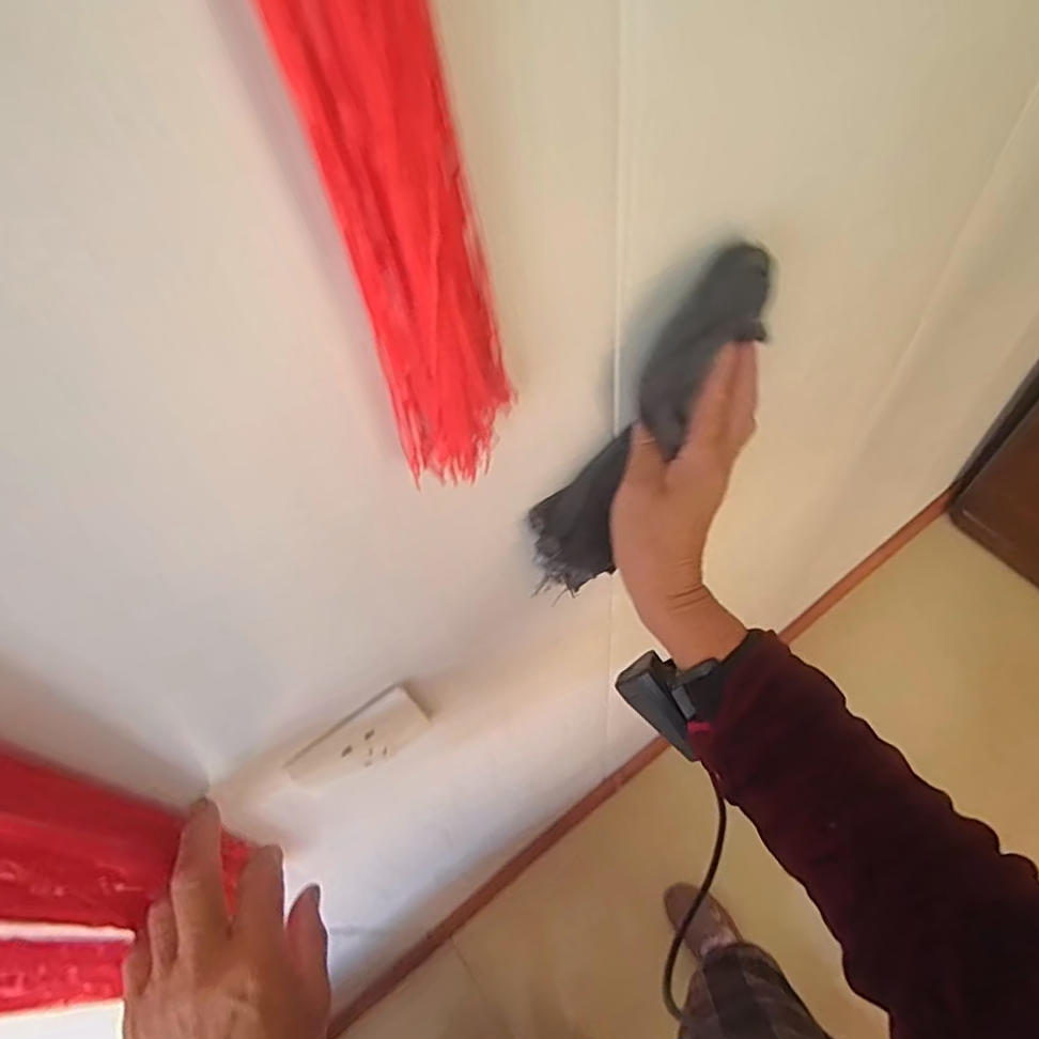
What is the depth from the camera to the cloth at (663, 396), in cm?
35.5
